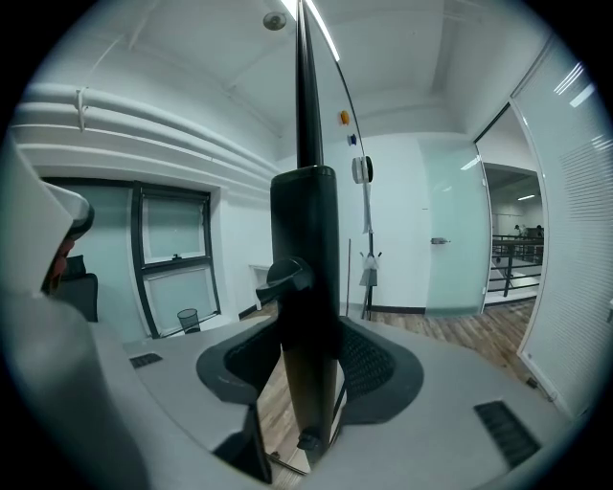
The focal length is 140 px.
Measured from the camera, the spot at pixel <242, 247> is 198.5 cm away.
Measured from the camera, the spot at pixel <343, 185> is 195.1 cm away.
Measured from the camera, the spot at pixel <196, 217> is 163.7 cm away.
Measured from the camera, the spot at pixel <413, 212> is 158.0 cm away.
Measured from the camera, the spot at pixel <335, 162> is 196.7 cm away.
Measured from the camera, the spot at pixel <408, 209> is 160.3 cm away.
